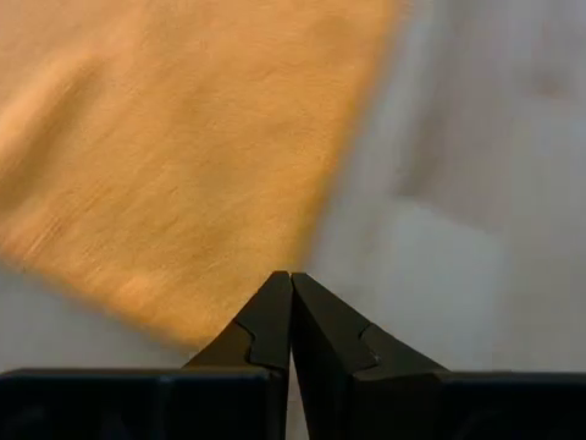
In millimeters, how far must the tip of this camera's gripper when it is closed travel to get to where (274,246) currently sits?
22

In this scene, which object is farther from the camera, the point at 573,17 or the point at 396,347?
the point at 573,17

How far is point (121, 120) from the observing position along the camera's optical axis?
0.126 metres

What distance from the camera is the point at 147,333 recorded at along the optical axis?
111mm

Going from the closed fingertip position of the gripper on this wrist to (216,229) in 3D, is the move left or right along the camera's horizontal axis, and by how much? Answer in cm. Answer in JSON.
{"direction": "left", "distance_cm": 2.5}

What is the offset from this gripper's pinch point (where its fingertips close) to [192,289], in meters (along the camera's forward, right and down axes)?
(0.007, -0.031, 0.001)

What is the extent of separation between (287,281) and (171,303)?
0.040m

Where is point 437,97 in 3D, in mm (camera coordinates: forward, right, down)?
(162, 57, -49)

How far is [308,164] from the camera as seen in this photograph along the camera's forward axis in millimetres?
138

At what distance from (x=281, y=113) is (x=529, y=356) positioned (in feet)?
0.390

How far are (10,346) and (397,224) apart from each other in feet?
0.407

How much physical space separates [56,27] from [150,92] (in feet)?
0.131

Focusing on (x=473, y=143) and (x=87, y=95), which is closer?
(x=87, y=95)

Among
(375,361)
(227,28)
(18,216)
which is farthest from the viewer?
(227,28)

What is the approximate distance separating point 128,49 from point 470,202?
0.135 metres

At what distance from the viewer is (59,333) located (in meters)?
0.105

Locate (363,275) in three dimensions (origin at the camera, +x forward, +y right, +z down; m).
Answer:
(0.132, 0.023, 0.018)

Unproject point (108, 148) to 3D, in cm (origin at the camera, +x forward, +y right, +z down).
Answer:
(12.2, -5.9, -2.3)

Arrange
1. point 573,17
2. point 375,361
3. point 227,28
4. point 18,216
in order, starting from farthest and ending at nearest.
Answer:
point 573,17 → point 227,28 → point 18,216 → point 375,361

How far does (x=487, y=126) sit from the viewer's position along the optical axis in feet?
0.537

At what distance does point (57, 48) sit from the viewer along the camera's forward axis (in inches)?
5.01

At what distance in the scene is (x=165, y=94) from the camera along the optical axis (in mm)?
132

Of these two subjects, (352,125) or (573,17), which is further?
(573,17)

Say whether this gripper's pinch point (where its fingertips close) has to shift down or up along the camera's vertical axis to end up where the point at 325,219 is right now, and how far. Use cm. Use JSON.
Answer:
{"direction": "up", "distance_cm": 2.0}

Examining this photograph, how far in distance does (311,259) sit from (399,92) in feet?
0.253

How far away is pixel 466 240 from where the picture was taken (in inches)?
5.75

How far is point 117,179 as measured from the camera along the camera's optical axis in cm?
12.0
